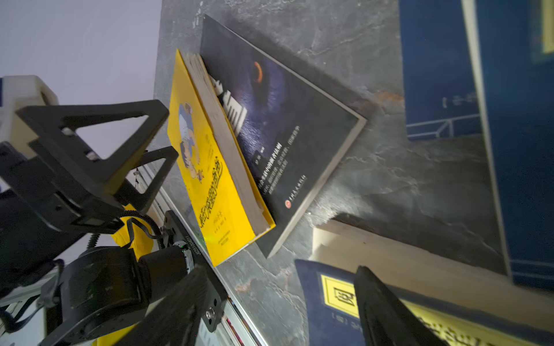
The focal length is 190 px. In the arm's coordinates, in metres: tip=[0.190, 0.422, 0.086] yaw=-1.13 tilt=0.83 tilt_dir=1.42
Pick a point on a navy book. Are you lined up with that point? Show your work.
Navy book: pixel (329, 299)
Going straight down, the gripper lands at: (324, 245)
Gap right in the picture: about 0.006 m
Gap up in the picture: about -0.028 m
Picture right, in the arm's axes = (cos(yaw), sin(yaw)) = (cos(-1.13), sin(-1.13)) = (0.427, -0.904)
Picture up, in the arm's axes = (-sin(yaw), cos(yaw)) = (0.904, 0.427)
Move = gap right * picture right + gap up * picture up = 0.006 * (0.427, -0.904) + (-0.028) * (0.904, 0.427) = (-0.023, -0.017) m
Target = tip + move = (0.190, 0.422) + (-0.023, -0.017) = (0.167, 0.405) m
Distance to move = sqrt((-0.023)^2 + (-0.017)^2) = 0.029 m
Lined up (within 0.02 m)? 0.029 >= 0.02, so no
